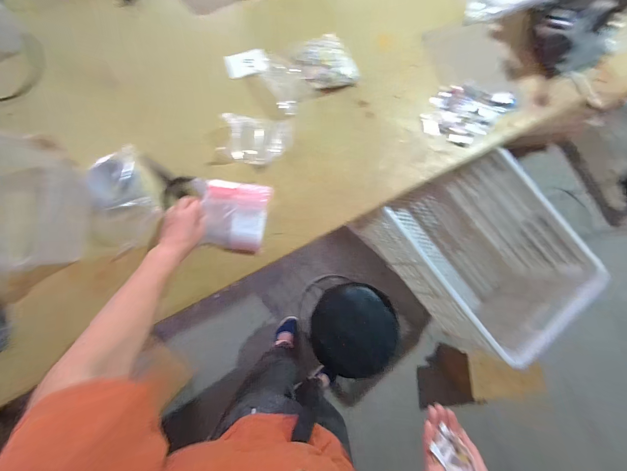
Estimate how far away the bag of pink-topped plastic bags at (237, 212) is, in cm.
58.9
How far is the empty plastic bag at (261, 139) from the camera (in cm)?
64.4
